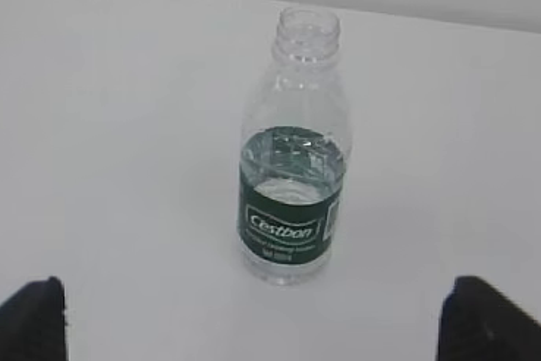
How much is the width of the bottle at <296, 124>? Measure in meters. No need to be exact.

Approx. 0.06 meters.

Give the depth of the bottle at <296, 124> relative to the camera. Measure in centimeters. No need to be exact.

Approx. 35 centimeters.

